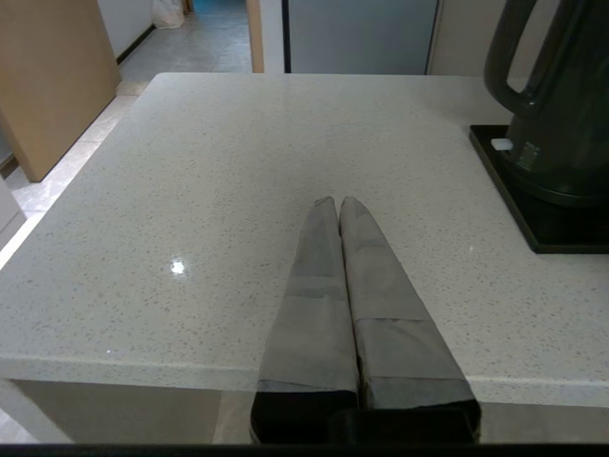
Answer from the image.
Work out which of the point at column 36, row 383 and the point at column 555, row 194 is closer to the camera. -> the point at column 36, row 383
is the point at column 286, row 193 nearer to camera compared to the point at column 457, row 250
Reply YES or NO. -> NO
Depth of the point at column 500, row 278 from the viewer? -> approximately 40.4 centimetres
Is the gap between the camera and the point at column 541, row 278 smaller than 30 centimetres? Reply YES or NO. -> NO
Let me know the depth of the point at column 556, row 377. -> approximately 32.9 centimetres
